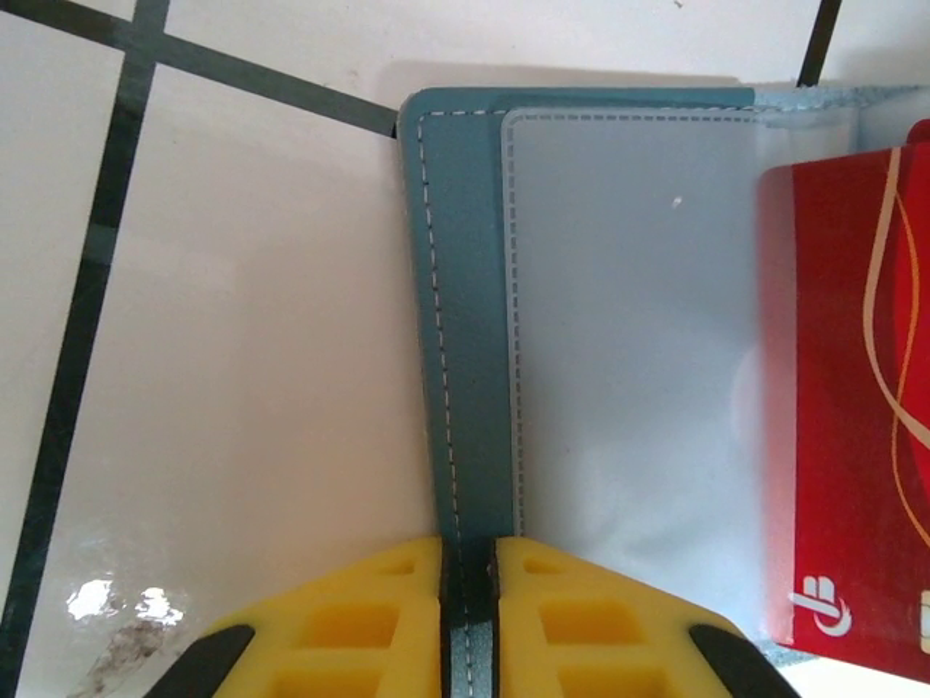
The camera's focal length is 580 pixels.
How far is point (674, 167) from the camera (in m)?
0.091
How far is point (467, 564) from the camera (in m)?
0.092
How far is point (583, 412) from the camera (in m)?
0.093
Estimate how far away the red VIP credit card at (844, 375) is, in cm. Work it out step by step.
True span ≈ 8.4 cm
Edges: (844, 157), (844, 659)
Apparent span = 659 - 157 = 502 px
Depth = focal length * true span / apparent span = 580 * 8.4 / 502 = 9.7 cm
